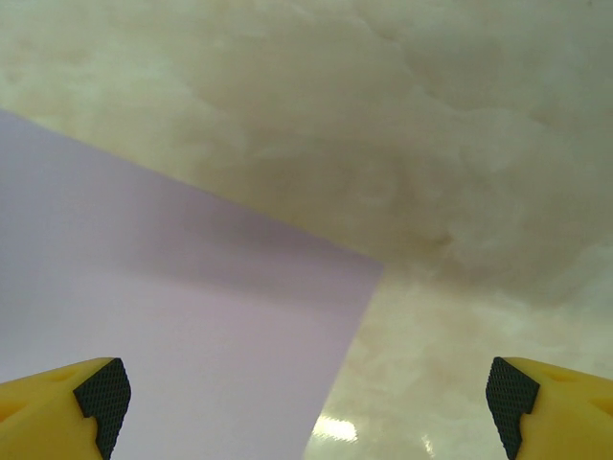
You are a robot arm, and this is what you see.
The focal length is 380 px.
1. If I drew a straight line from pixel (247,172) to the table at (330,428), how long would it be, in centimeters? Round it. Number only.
10
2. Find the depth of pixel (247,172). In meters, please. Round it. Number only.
0.13
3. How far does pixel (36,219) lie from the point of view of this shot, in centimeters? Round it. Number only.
14
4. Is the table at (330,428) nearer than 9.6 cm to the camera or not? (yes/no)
No
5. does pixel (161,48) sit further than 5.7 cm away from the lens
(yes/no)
Yes
